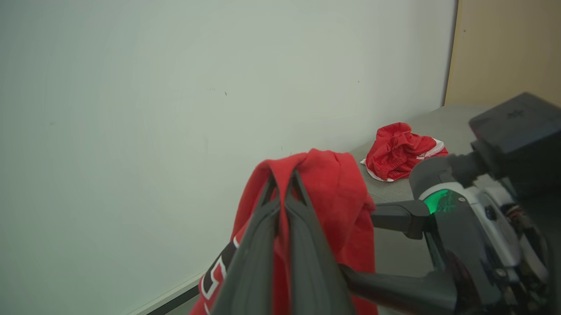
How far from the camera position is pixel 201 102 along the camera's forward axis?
0.541 meters

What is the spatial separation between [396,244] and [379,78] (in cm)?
74.1

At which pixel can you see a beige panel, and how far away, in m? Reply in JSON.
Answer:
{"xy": [503, 48], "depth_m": 0.935}

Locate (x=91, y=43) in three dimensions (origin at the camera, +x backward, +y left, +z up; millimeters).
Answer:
(-392, 373, 246)

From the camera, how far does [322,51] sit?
70.8 cm

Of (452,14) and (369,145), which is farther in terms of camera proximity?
(452,14)

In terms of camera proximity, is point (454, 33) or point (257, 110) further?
point (454, 33)

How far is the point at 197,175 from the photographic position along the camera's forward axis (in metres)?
0.587

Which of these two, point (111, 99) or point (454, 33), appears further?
point (454, 33)

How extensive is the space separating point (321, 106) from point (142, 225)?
0.670 meters

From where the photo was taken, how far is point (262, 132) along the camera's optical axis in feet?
2.189

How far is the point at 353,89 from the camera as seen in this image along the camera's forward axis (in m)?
0.840

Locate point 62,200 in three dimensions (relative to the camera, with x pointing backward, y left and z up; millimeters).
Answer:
(-430, 471, -71)

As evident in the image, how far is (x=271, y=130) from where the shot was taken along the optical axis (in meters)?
0.681

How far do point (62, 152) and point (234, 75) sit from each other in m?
0.421

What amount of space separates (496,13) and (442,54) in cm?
28.7

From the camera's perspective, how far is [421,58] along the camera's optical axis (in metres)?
1.058

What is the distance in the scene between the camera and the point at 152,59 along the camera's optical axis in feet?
1.500
